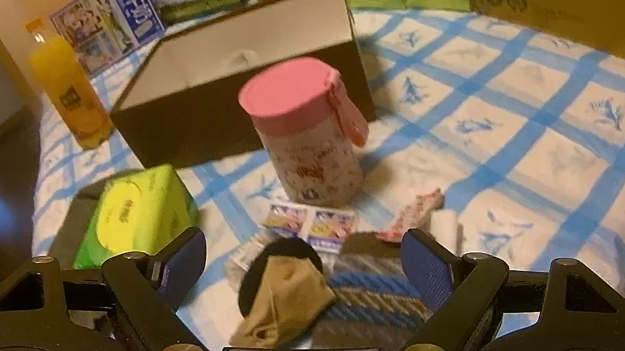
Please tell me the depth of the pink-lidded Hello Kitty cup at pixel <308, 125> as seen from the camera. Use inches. Roughly 14.4 in.
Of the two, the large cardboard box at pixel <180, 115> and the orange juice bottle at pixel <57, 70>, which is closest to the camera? The closer one is the large cardboard box.
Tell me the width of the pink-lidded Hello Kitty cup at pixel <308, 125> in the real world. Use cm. Just about 9.6 cm.
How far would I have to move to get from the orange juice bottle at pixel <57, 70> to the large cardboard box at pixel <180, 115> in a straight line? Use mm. Around 330 mm.
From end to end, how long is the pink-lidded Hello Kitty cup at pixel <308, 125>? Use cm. It comes to about 15.8 cm.
